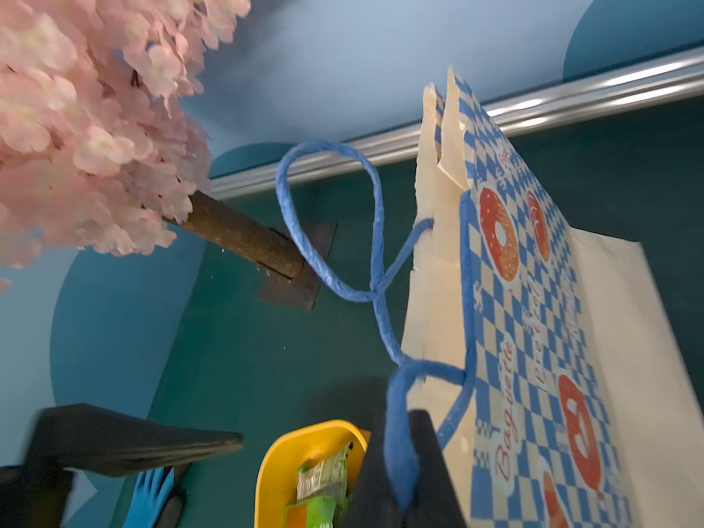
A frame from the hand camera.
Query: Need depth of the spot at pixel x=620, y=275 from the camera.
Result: About 319 millimeters from the camera.
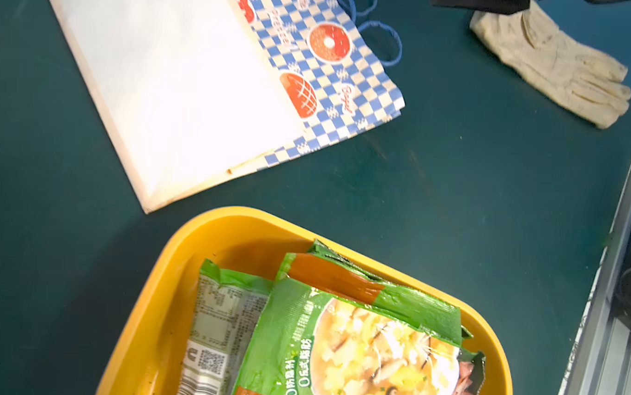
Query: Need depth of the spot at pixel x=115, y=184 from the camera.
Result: About 230 millimeters from the camera.
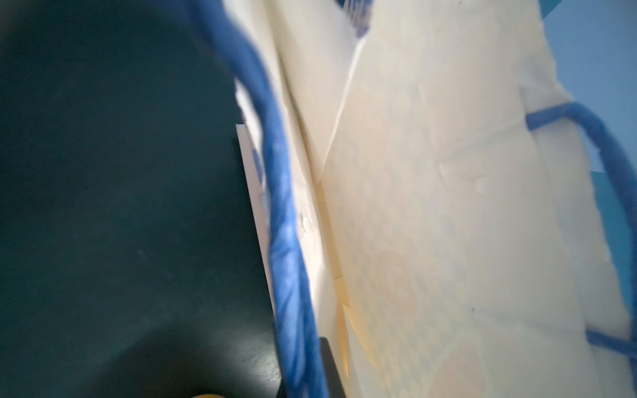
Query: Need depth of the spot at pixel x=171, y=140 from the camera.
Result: About 213 millimeters from the camera.
